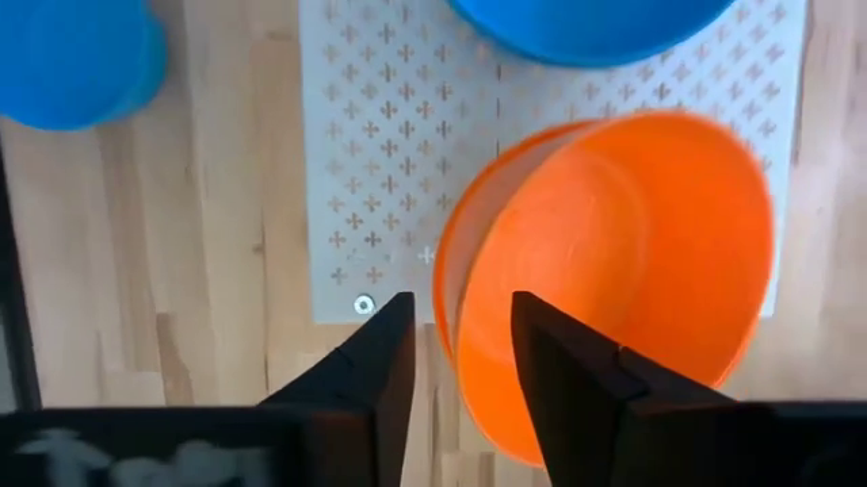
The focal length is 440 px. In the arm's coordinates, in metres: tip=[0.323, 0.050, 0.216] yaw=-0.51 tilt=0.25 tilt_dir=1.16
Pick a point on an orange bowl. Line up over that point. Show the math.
Orange bowl: at (630, 229)
Where the gripper would land: (454, 231)
Error right in the image ≈ 0.066 m
Error up in the image ≈ 0.016 m
Image right, in the arm's axes = (cos(yaw), sin(yaw)) = (cos(-0.51), sin(-0.51)) = (0.873, -0.488)
Image up, in the arm's axes = (-sin(yaw), cos(yaw)) = (0.488, 0.873)
Move = error right × image right + error up × image up = 0.066 × (0.873, -0.488) + 0.016 × (0.488, 0.873) = (0.065, -0.018) m
Target = tip + move = (0.323, 0.050) + (0.065, -0.018) = (0.388, 0.032) m
Distance to move = √(0.065² + (-0.018)²) = 0.067 m
Lined up before the move (within 0.02 m)? 0.067 ≥ 0.02, so no
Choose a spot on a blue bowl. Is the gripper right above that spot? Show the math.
Blue bowl: at (566, 33)
Where the gripper would land: (454, 231)
Error right in the image ≈ 0.040 m
Error up in the image ≈ 0.092 m
Image right, in the arm's axes = (cos(yaw), sin(yaw)) = (cos(-0.51), sin(-0.51)) = (0.873, -0.488)
Image up, in the arm's axes = (-sin(yaw), cos(yaw)) = (0.488, 0.873)
Move = error right × image right + error up × image up = 0.040 × (0.873, -0.488) + 0.092 × (0.488, 0.873) = (0.080, 0.061) m
Target = tip + move = (0.323, 0.050) + (0.080, 0.061) = (0.403, 0.111) m
Distance to move = √(0.080² + 0.061²) = 0.101 m
Lined up (within 0.02 m)? 0.101 ≥ 0.02, so no
